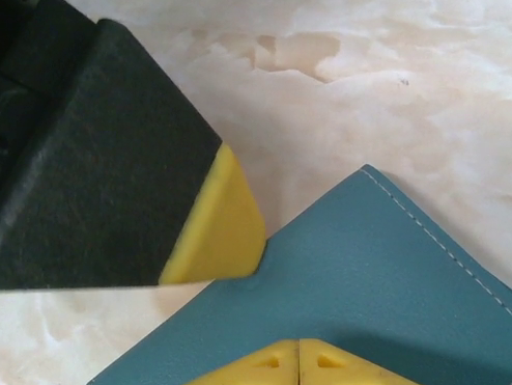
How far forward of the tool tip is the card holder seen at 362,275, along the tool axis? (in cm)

2.2 cm

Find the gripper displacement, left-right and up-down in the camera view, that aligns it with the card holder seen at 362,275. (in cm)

1.7 cm right; 0.9 cm up

